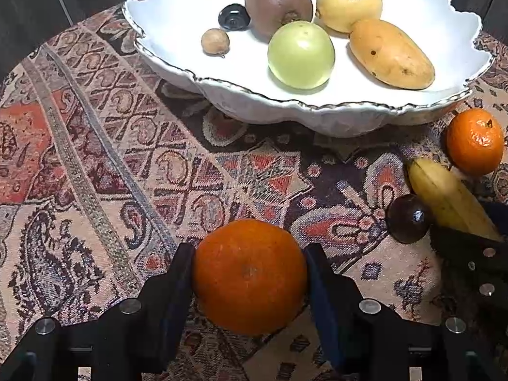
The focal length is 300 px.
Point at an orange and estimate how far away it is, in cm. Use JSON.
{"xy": [248, 264], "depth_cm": 9.8}
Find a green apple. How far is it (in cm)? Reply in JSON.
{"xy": [302, 56], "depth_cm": 18.1}
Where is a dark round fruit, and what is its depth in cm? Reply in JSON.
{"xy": [410, 218], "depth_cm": 14.5}
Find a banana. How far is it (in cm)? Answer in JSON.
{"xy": [453, 205], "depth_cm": 14.1}
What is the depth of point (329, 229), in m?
0.165
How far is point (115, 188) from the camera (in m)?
0.182
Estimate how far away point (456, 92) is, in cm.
13.6
